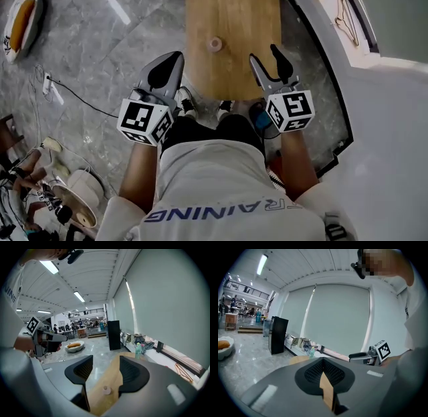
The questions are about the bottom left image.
Which of the point at 95,300 and the black cabinet @ 113,335 is the camera farther from?
point at 95,300

I'd like the distance from the camera to the point at 105,363. I need it in m. Just the number.
1.19

Distance from the black cabinet @ 113,335 to the point at 105,363? I need it in m. Just the number.
0.90

So how far away from us is the point at 97,335 in this picture? I need it in m. Just the number.
3.95

